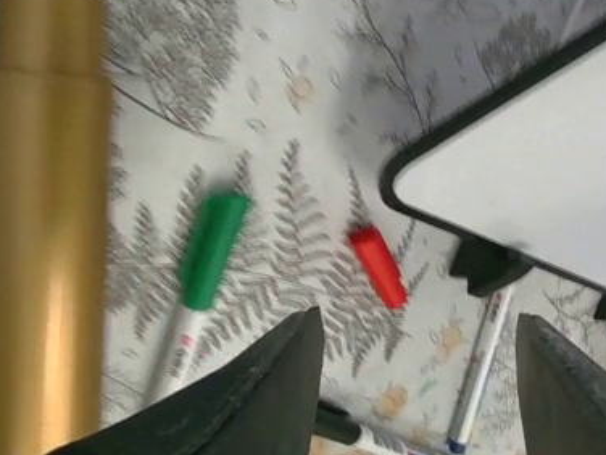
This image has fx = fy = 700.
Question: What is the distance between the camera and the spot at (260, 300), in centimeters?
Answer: Its depth is about 26.8 cm.

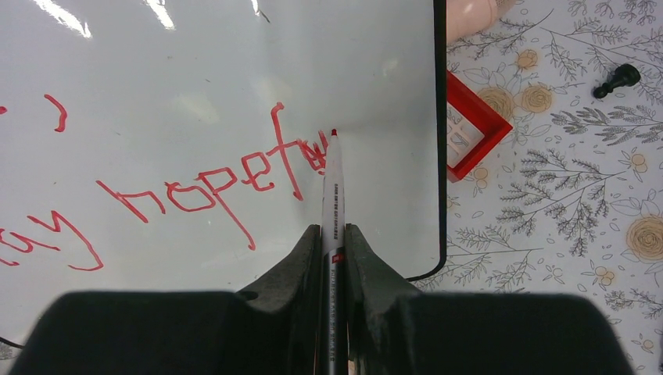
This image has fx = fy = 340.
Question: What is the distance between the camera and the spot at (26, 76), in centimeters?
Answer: Its depth is about 17.8 cm.

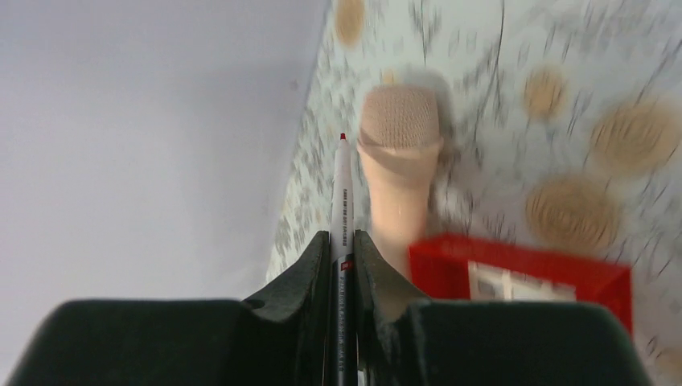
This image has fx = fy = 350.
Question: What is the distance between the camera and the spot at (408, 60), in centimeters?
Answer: Its depth is about 21.7 cm.

